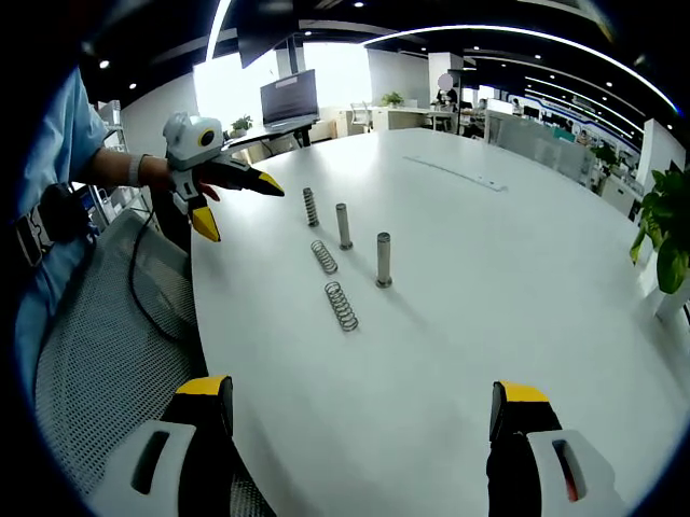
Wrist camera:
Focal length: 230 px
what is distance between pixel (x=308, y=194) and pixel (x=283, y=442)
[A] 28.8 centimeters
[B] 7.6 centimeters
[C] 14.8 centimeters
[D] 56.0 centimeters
A
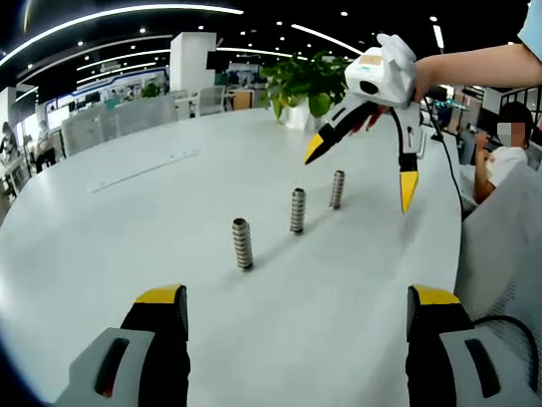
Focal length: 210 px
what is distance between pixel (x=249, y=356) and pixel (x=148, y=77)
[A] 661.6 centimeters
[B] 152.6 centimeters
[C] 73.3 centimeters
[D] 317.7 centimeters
A
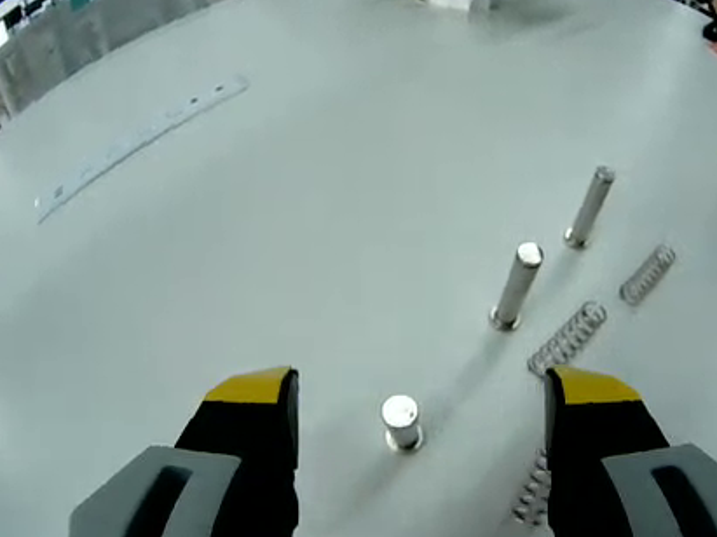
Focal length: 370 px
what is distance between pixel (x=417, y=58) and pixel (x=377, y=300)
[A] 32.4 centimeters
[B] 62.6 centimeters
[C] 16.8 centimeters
A
